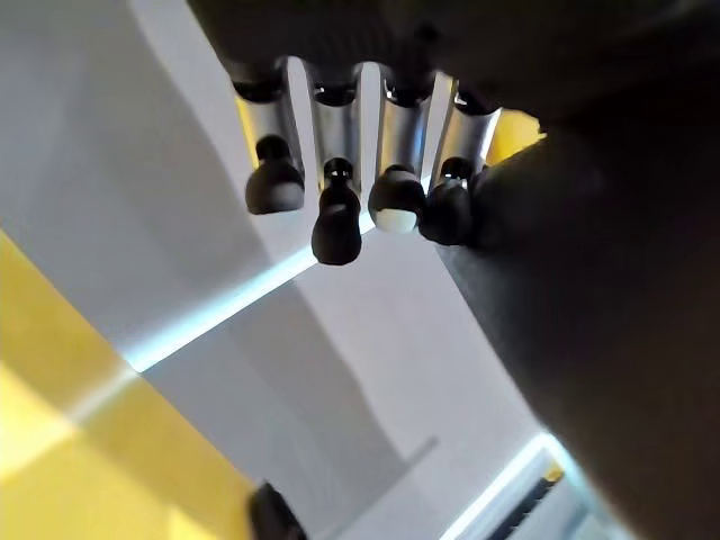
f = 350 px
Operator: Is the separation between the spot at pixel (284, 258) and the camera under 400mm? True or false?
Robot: False.
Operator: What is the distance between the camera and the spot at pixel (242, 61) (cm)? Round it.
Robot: Somewhere near 8cm.
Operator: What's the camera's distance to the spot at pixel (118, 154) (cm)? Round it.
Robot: I'd estimate 65cm.
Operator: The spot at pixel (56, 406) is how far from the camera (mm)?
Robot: Maybe 252mm.
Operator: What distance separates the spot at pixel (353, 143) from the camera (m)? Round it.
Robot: It's 0.12m away.
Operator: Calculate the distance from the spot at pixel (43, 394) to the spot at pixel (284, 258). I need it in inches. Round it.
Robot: Roughly 24in in a straight line.
